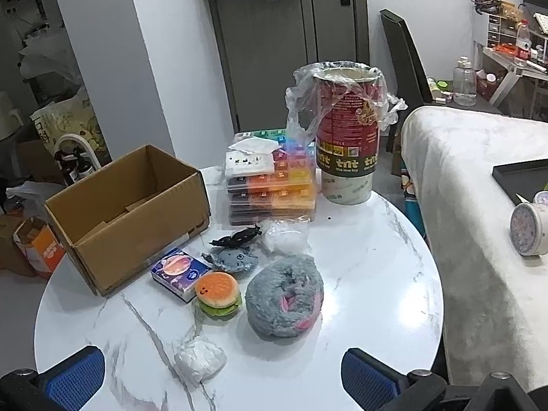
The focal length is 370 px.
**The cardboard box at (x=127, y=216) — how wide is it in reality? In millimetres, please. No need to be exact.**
~204 millimeters

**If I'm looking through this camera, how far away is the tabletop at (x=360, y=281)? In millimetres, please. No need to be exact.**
~439 millimeters

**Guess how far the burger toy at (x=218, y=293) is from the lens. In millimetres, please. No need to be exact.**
~423 millimeters

